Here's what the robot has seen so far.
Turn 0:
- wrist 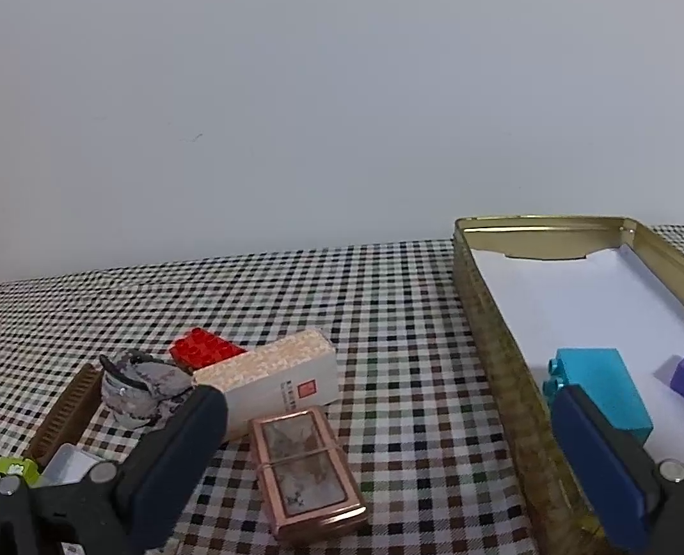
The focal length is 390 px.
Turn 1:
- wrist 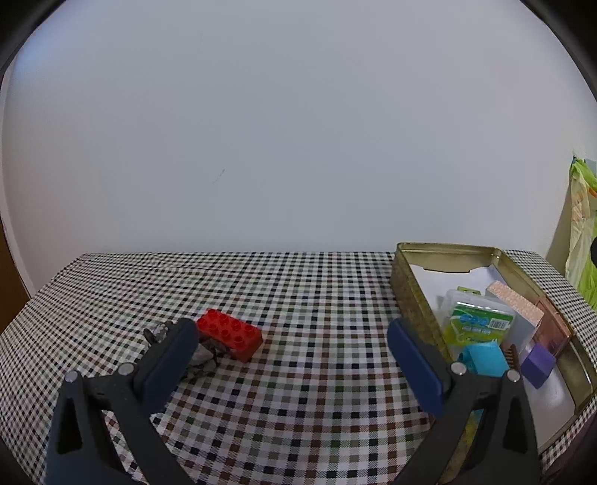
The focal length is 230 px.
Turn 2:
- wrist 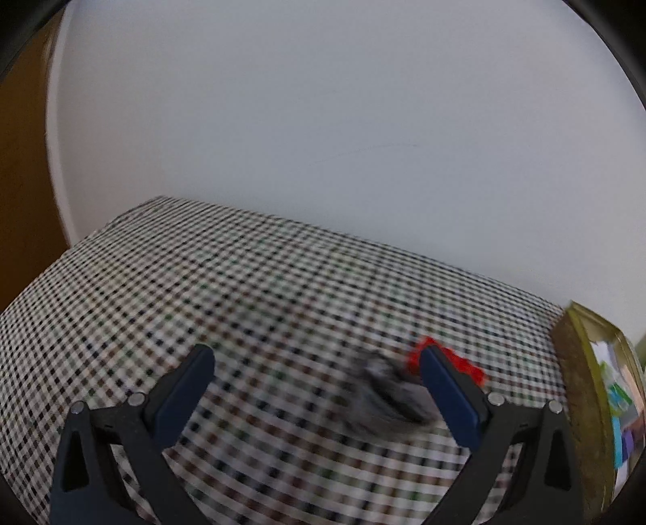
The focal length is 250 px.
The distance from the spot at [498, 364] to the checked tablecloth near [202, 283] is 0.293 m.
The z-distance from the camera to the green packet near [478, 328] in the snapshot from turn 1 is 0.148 m.
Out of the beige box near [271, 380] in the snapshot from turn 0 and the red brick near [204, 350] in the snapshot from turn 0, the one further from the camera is the red brick.
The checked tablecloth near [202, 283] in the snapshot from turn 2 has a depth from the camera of 0.223 m.
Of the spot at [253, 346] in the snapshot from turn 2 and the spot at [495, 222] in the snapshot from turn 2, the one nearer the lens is the spot at [253, 346] in the snapshot from turn 2.
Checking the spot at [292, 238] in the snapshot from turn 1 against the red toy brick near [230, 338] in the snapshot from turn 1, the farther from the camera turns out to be the spot at [292, 238] in the snapshot from turn 1.
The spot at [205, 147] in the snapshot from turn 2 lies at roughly 0.326 m from the camera.
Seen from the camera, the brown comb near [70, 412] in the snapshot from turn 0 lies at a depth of 0.199 m.
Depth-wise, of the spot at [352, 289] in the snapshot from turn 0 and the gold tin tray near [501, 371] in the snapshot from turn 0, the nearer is the gold tin tray near [501, 371] in the snapshot from turn 0.
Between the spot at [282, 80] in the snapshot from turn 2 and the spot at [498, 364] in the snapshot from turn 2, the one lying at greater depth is the spot at [282, 80] in the snapshot from turn 2.
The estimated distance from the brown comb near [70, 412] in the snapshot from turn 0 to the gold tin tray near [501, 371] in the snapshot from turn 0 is 0.264 m.
